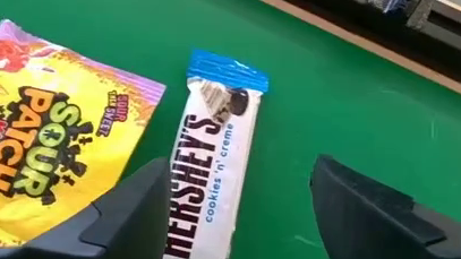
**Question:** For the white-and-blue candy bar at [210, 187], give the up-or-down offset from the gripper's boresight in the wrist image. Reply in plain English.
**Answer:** Jog 18 millimeters down.

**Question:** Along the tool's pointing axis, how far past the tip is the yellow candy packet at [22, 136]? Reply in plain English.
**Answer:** Close to 22 millimeters.

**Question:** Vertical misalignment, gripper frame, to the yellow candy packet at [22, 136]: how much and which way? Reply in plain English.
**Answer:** Estimate: 1 millimeter up.

